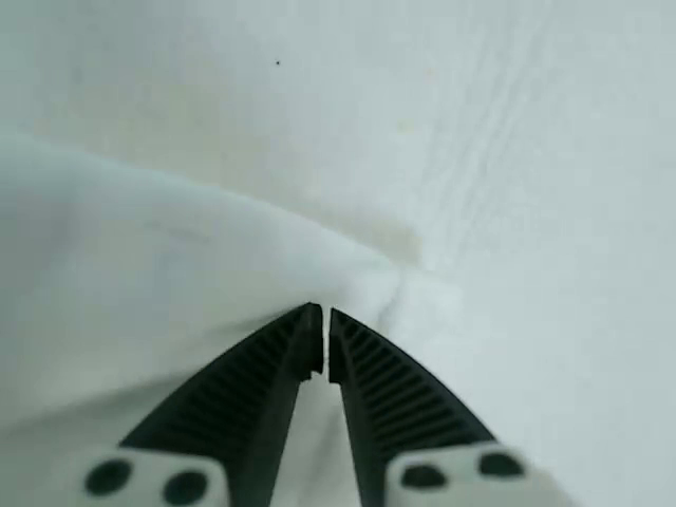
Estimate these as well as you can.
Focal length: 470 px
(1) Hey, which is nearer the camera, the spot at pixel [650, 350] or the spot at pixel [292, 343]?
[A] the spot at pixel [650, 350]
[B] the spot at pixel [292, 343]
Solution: [B]
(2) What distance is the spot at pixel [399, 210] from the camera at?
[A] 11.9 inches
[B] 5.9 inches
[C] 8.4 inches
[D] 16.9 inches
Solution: [B]
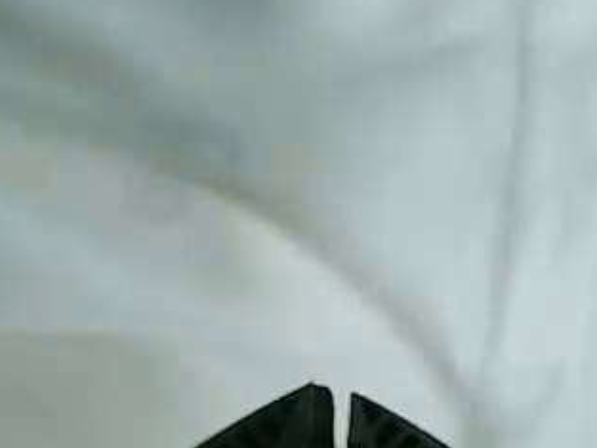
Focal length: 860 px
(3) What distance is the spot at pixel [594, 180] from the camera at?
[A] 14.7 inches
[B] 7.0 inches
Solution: [B]
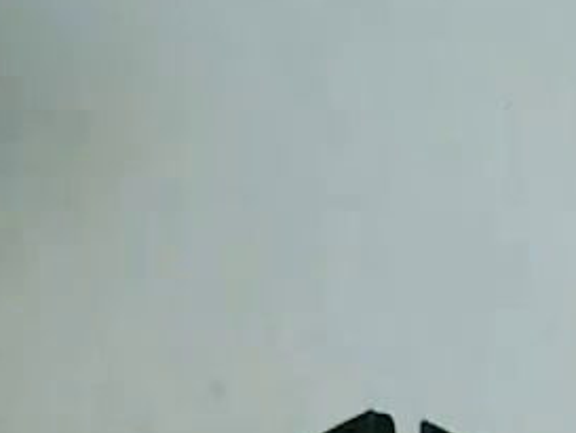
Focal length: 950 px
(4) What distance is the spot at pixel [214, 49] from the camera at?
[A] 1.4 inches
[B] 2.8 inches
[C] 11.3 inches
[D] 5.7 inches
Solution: [C]
